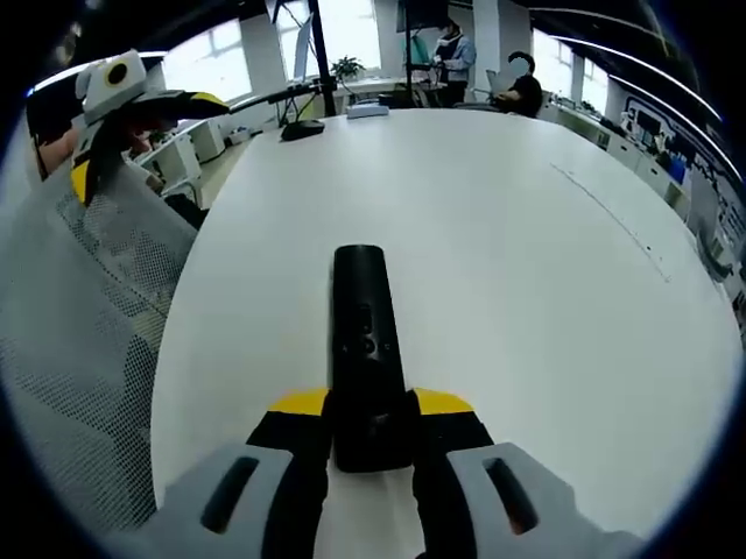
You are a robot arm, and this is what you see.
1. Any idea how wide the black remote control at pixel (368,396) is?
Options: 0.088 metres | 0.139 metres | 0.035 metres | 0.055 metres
0.035 metres
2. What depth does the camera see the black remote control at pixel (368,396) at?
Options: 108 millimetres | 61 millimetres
108 millimetres
